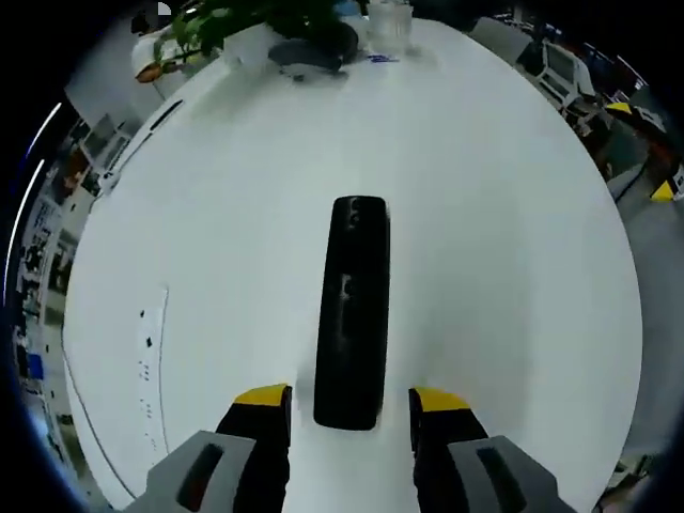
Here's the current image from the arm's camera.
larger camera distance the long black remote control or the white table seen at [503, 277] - the white table
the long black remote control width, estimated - 1.5 inches
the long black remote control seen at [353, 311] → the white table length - 4.8 inches
